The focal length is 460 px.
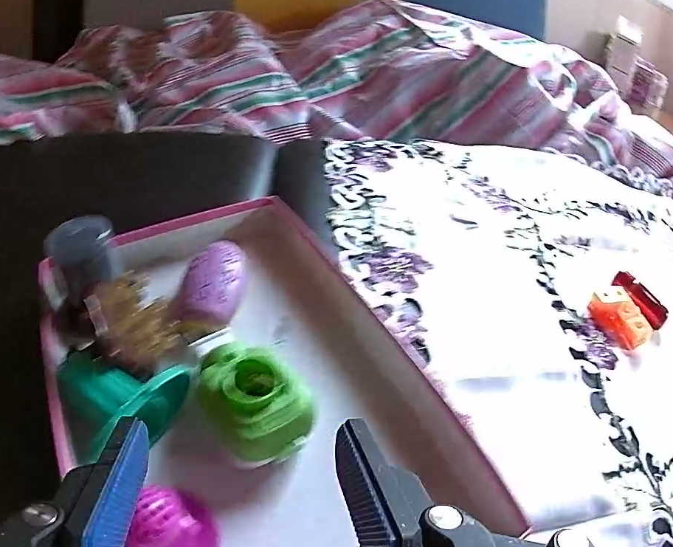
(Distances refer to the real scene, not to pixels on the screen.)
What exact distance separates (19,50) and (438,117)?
4.055ft

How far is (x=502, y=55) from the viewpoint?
640mm

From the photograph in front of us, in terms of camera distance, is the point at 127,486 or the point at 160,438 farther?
the point at 160,438

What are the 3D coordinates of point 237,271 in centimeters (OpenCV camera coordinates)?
(-6.4, -0.2, 29.0)

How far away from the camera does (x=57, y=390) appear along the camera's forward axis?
20.1 cm

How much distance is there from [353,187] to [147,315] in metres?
0.262

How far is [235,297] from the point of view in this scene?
27.8cm

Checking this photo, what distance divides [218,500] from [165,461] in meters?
0.036

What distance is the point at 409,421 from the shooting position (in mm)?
244

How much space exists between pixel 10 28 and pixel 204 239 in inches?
51.36

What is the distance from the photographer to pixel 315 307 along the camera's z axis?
0.997 feet

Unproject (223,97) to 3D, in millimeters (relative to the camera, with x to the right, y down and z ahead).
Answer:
(-159, -269, 635)

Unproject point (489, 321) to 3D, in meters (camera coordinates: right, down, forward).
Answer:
(0.116, 0.034, 0.327)

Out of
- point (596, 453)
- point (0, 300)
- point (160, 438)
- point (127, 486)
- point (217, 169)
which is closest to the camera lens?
point (127, 486)

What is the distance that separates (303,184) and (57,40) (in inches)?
36.72

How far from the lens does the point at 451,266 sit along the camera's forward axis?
36.9cm

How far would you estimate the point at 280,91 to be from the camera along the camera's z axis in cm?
65.6

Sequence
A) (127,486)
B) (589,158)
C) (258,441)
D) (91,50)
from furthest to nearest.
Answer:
1. (91,50)
2. (589,158)
3. (258,441)
4. (127,486)

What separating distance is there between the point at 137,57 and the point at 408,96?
0.494 m

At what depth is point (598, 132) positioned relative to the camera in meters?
0.608

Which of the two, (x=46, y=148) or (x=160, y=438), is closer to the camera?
(x=160, y=438)

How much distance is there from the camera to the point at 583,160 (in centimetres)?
59.6

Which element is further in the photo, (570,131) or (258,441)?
(570,131)
